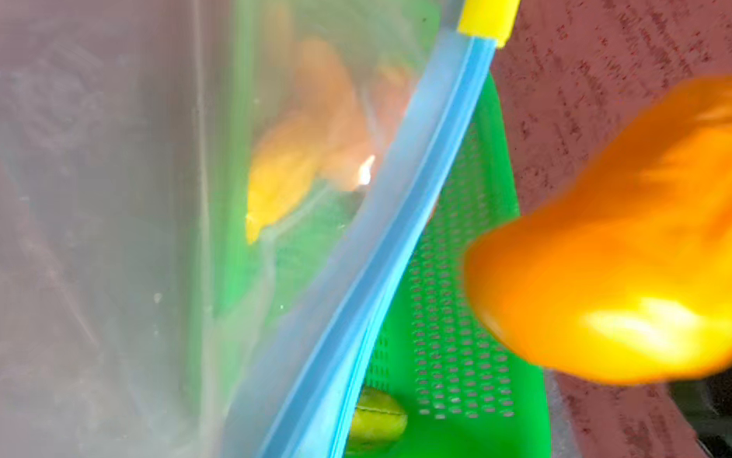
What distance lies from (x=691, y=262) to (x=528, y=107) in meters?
0.564

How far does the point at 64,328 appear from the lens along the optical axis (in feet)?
0.849

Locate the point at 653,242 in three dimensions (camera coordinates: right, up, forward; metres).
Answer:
(0.075, -0.004, 0.170)

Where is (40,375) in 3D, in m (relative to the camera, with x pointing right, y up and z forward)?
(-0.171, -0.073, 0.242)

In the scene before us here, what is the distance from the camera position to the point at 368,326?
9.4 cm

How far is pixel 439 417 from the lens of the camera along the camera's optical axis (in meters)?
0.419

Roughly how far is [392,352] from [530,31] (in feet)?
1.425

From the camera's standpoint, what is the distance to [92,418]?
25.6cm

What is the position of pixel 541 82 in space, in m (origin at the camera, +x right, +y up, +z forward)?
(0.191, 0.158, 0.698)

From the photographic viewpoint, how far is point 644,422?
0.656m

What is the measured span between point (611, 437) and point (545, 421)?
0.334m

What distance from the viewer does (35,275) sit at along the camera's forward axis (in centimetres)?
25.5

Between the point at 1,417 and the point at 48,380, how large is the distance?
28 millimetres

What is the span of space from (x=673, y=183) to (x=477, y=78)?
3.78 inches

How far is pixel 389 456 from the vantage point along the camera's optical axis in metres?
0.386

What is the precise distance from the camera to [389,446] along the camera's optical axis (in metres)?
0.391

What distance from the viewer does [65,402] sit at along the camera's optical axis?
0.812 ft

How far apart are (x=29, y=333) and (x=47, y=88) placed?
0.146m
